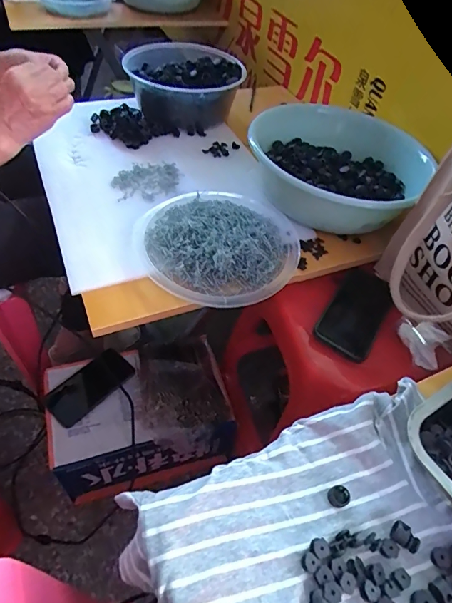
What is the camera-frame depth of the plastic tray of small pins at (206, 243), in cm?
59.1
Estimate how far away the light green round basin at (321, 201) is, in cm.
66.0
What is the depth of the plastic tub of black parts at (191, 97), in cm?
81.9
